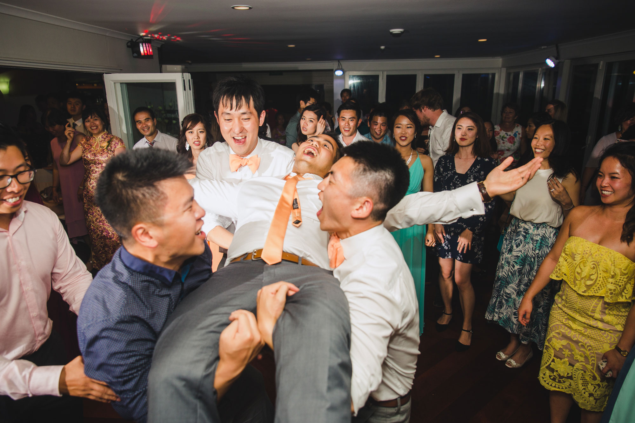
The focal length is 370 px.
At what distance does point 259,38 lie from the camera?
580cm

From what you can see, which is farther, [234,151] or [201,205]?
[234,151]

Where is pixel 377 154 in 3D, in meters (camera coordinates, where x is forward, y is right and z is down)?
(1.25, 0.21, -0.19)

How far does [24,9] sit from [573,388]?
5529 mm

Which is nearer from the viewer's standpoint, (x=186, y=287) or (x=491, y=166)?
(x=186, y=287)

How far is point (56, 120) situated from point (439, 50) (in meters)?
7.06

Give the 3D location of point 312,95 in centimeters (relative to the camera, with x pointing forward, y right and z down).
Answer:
(525, -7, -167)

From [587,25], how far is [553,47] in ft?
7.90

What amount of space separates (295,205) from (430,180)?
1.95 m

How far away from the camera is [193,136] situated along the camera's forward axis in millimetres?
3625

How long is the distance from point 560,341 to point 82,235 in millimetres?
4647

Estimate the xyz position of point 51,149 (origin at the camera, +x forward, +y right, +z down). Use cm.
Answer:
(393, -285, -66)

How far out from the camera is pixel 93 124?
141 inches

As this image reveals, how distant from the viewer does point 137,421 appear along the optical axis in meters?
1.15

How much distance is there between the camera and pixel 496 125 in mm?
5539

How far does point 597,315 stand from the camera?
5.81ft

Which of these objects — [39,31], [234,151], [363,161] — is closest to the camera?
[363,161]

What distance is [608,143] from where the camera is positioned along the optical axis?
4.04 meters

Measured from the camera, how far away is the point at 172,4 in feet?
11.5

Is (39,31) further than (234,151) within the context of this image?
Yes

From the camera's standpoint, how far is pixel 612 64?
5.87 metres

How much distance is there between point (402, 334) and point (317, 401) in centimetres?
49

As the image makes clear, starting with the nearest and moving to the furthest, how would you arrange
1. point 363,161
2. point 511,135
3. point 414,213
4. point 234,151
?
point 363,161
point 414,213
point 234,151
point 511,135
